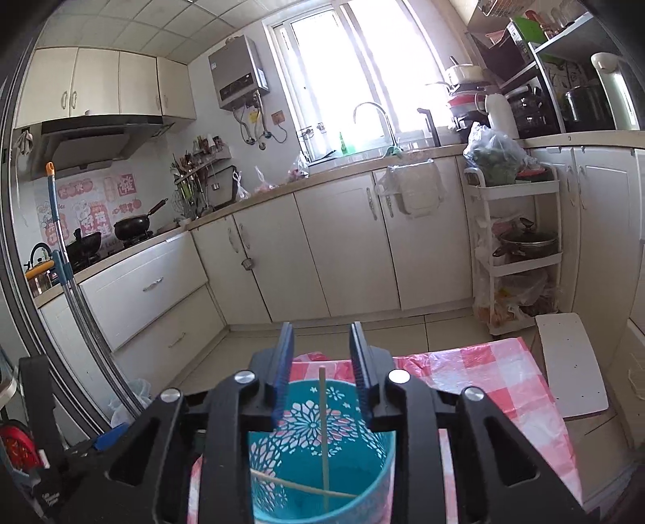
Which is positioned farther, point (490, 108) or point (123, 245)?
point (123, 245)

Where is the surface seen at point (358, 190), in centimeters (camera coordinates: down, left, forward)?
(-34.3, -15.6, 102.7)

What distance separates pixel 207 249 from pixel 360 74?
154.0 cm

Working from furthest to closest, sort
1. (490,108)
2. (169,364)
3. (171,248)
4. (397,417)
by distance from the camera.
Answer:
(171,248), (169,364), (490,108), (397,417)

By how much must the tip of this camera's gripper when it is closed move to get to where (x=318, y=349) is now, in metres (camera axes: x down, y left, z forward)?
(0.360, 0.022, 1.061)

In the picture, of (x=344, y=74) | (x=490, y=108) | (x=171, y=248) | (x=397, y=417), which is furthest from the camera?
(x=344, y=74)

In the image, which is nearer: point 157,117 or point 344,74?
point 157,117

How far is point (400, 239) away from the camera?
1.05 meters

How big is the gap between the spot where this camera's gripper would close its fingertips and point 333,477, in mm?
219

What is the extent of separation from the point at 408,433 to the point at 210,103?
7.295ft

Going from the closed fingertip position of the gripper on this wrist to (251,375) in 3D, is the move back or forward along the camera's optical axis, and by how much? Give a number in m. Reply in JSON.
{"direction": "back", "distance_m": 0.049}

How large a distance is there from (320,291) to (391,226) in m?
0.49

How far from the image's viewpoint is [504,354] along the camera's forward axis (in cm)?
30.6

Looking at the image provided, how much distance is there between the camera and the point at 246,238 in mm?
1264

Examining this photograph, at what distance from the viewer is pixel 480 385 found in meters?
0.28

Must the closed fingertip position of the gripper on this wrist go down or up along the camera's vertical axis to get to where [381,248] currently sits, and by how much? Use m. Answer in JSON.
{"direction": "up", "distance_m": 0.131}

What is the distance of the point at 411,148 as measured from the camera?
1.37 meters

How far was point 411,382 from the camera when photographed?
2.96 inches

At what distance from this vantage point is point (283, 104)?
1.44m

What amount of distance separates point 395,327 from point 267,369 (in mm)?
1187

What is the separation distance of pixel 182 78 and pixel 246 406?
243.5 centimetres

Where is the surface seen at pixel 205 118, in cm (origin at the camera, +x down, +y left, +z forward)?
(-122.5, 94.5, 157.4)

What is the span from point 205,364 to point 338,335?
81.7 centimetres

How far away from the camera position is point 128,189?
139.4 cm

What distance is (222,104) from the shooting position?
136.6cm

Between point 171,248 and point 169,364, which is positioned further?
point 171,248

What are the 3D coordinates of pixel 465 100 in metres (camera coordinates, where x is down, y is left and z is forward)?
(-0.852, -0.722, 0.876)
